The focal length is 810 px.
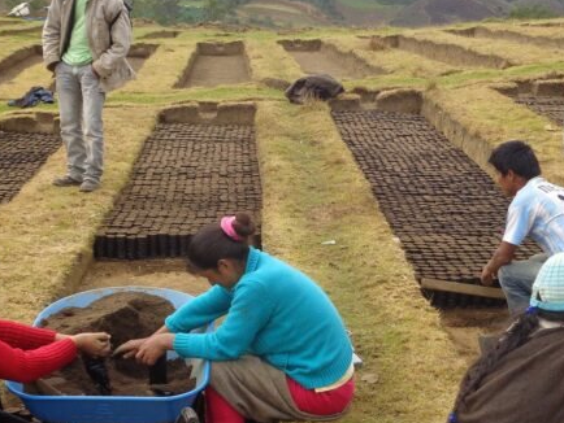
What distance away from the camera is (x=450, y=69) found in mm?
17136

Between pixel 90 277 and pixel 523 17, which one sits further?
pixel 523 17

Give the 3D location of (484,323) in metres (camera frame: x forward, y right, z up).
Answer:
(5.88, 1.50, -0.83)

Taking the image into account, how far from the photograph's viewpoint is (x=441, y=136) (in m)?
11.5

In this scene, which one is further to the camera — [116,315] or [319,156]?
[319,156]

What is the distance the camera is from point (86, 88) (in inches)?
307

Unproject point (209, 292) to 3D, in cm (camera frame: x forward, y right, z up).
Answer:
(389, -34, -39)

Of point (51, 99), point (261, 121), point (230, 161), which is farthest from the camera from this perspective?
point (51, 99)

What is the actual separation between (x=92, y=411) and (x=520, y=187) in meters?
2.68

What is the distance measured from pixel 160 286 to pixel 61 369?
2765 mm

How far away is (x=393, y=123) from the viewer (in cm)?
1252

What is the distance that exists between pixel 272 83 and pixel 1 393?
12644 millimetres

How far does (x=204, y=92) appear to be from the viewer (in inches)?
588

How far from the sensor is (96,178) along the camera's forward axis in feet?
27.4

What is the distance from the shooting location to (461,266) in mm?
6239

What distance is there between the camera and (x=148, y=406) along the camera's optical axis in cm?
348

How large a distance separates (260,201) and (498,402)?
5.77 meters

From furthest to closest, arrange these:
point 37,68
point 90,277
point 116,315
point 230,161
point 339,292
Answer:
point 37,68, point 230,161, point 90,277, point 339,292, point 116,315

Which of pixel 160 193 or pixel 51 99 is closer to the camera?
pixel 160 193

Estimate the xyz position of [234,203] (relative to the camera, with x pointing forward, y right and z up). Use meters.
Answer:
(8.38, -0.47, 0.08)

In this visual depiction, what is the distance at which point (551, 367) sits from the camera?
2689mm

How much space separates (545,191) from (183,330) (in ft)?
7.27

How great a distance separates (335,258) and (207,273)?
9.60ft
